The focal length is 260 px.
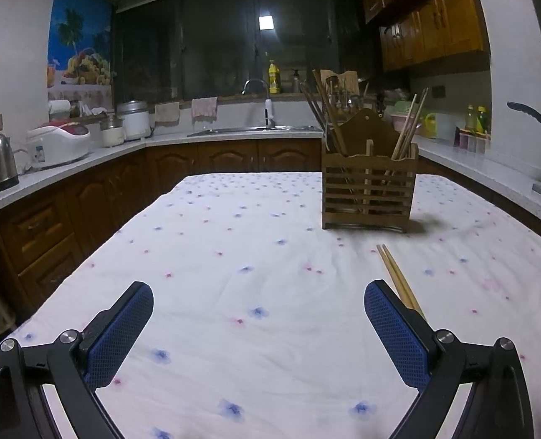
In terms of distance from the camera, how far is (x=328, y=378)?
0.163 metres

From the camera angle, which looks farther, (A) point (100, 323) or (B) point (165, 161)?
(B) point (165, 161)

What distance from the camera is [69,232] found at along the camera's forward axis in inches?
32.75

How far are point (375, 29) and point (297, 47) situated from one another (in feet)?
2.361

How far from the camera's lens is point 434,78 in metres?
1.388

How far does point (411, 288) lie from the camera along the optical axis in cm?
24.9

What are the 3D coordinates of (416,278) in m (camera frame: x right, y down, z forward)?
(0.173, 0.070, 0.264)

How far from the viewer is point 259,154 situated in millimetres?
1423

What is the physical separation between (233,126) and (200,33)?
37.65 inches

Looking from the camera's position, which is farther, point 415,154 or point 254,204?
point 254,204

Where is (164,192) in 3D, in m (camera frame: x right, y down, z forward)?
(-0.679, -0.168, 1.548)

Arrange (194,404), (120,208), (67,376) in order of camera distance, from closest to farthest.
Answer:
(67,376) < (194,404) < (120,208)

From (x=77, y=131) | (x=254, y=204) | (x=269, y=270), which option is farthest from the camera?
(x=77, y=131)

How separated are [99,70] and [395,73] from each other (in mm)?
2522

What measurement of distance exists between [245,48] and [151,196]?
1.420m

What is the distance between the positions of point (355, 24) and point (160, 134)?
1.927 meters

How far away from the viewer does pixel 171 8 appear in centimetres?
161.7

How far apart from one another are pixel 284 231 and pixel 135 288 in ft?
1.007

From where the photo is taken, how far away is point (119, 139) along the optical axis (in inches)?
56.82

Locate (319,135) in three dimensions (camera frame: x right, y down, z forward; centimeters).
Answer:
(27.1, -45.9, 135.2)

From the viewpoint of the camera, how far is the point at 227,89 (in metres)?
1.919

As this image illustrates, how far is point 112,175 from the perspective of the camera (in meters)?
1.133

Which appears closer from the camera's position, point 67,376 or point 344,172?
point 67,376
